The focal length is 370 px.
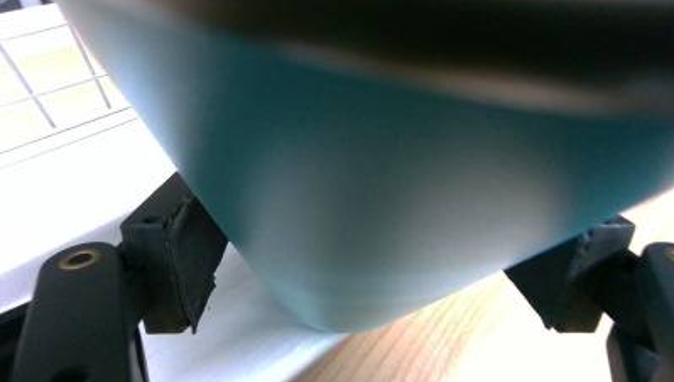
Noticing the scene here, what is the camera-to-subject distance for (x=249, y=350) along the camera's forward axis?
0.136 m

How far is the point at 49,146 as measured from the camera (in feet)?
0.581

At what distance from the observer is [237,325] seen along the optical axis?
0.462 ft

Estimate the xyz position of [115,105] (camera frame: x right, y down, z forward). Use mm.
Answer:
(-121, -47, 197)

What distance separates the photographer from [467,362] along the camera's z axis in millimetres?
142

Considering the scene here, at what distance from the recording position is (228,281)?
0.496 ft

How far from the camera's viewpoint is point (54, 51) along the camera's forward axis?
230 mm

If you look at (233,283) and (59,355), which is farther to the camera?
(233,283)

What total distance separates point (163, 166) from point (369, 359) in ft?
0.427

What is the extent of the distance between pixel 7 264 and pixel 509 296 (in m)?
0.204

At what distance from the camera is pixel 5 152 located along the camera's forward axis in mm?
172

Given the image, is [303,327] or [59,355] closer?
[59,355]

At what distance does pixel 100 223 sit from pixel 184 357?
70mm

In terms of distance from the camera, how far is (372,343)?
0.143 metres

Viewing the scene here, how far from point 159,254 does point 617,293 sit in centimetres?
9.2

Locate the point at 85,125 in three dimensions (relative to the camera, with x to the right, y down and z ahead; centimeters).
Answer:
(-13.1, -3.4, 18.7)

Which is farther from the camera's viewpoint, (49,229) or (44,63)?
(44,63)

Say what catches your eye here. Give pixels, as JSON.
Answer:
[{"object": "cup", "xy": [379, 188]}]
